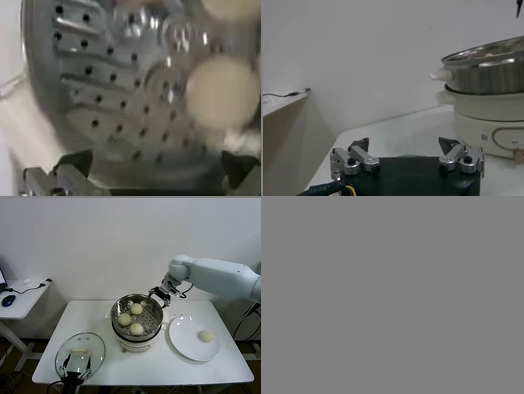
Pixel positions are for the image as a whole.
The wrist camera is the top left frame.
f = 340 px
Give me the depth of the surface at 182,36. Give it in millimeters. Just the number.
330
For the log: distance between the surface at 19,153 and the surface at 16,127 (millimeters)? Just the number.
27
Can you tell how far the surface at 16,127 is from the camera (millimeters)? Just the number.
253
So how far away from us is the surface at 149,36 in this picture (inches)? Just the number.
12.8
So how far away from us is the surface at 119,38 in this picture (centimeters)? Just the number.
31.8
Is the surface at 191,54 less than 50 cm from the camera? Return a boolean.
True
